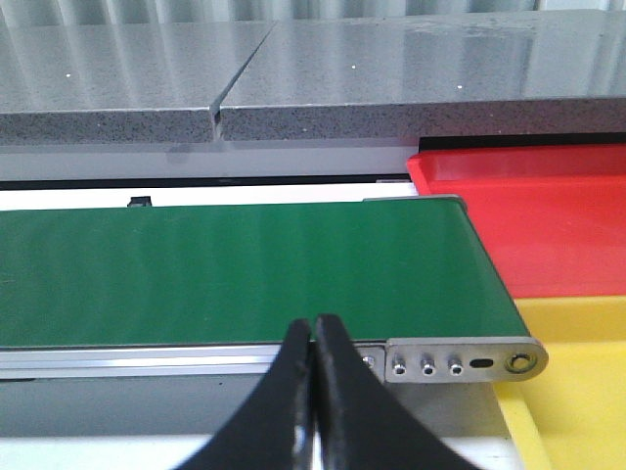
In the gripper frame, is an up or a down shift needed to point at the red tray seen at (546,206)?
down

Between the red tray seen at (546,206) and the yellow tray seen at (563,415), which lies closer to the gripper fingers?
yellow tray

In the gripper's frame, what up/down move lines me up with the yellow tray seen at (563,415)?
5.3 inches down

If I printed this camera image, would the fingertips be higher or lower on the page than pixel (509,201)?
lower

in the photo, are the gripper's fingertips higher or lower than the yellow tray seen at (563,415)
higher

